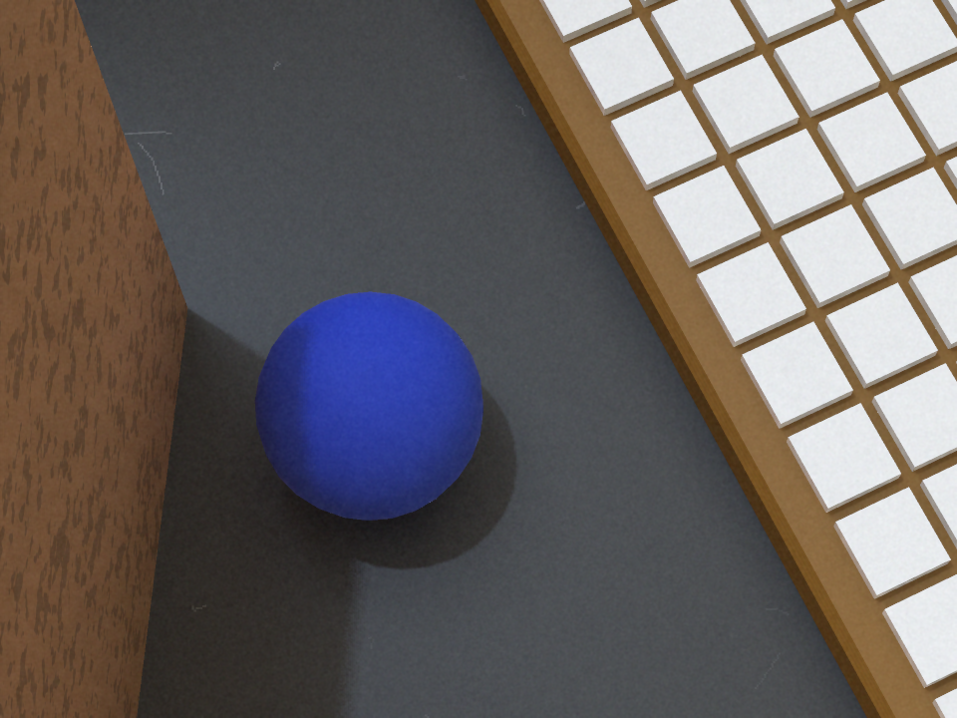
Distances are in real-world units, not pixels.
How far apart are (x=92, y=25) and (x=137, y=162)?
0.035 m

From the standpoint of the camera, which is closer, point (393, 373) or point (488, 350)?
point (393, 373)

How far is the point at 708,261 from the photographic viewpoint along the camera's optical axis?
17.40 inches

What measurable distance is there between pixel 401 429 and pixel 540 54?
99 millimetres

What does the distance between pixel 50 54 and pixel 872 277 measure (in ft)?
0.602

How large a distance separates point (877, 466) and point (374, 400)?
0.099 metres

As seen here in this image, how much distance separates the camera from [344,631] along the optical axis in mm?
431

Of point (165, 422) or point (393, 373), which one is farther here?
point (165, 422)

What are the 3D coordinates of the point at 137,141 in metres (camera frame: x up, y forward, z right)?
(0.047, 0.469, -0.073)

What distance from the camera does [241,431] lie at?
44.6 cm

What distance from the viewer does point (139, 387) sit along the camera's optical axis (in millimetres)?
408

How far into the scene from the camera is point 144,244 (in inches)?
15.92

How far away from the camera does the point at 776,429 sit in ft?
1.408

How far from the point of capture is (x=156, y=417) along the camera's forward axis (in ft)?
1.400

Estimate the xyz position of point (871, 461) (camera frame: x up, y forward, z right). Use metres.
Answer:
(-0.020, 0.424, 0.076)

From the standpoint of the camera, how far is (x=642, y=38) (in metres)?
0.457

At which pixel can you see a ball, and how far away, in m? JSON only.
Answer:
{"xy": [369, 406], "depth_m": 0.402}

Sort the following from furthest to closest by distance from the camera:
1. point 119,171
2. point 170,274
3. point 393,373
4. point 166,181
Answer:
point 166,181 → point 170,274 → point 393,373 → point 119,171
